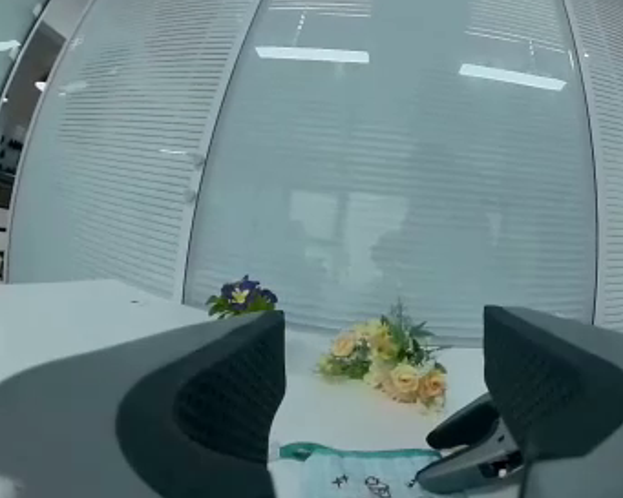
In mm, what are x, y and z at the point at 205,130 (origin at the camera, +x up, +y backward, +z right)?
(312, -732, -309)

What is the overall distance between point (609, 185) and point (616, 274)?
0.842 feet

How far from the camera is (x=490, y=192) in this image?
568 mm

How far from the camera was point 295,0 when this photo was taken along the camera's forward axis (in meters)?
0.680

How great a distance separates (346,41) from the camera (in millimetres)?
642

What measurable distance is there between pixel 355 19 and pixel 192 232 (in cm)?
77.1

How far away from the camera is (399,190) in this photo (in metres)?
0.629

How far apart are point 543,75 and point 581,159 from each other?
11.03 inches

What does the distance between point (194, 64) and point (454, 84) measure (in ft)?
2.659

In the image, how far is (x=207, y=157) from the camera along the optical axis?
0.741 metres

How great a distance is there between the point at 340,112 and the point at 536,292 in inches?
27.25

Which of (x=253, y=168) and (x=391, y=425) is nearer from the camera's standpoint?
(x=391, y=425)

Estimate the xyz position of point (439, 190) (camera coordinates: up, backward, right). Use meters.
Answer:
(0.134, -0.603, 0.304)

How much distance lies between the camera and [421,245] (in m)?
0.622

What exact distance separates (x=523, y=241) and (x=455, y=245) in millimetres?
179

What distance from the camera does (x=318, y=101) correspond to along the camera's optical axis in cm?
66.9

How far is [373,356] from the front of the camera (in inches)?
16.20

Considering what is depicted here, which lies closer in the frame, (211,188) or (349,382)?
(349,382)

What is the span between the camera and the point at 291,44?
0.685 meters

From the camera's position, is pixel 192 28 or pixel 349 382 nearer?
pixel 349 382

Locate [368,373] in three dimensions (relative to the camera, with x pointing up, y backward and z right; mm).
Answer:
(-206, -447, 83)
